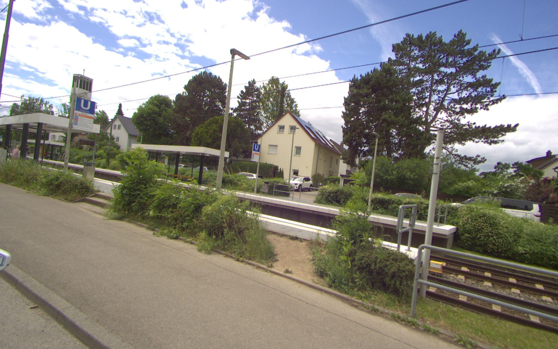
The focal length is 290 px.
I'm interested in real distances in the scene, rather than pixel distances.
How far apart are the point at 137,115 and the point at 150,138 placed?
13.3 feet

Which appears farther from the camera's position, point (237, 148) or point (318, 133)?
point (318, 133)

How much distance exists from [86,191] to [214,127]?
28736 millimetres

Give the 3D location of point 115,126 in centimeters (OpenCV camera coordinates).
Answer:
(-3846, -1249, 6694)

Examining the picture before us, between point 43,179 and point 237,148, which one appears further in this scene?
point 237,148

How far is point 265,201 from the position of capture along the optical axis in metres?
16.5

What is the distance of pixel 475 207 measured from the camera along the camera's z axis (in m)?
12.8

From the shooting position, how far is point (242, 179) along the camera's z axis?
23264 millimetres

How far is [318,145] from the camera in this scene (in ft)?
124

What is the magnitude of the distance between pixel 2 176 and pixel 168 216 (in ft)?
34.8

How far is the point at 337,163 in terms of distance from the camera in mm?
46931

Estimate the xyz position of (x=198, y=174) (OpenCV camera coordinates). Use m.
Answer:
(-7.64, -0.74, 26.93)

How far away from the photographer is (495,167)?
36172 mm

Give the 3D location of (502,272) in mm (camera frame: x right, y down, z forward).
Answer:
(7350, 2874, 9488)

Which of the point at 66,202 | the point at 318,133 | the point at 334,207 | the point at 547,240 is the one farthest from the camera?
the point at 318,133

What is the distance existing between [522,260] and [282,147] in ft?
98.0

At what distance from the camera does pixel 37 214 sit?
660 centimetres

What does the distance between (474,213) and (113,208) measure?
45.4 ft

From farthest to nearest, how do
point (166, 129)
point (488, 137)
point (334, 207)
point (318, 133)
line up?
point (166, 129) → point (318, 133) → point (488, 137) → point (334, 207)

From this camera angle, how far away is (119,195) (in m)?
7.49

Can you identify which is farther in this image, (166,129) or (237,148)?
(166,129)

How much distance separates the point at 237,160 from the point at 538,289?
3754 centimetres

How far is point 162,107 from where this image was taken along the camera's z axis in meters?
50.4
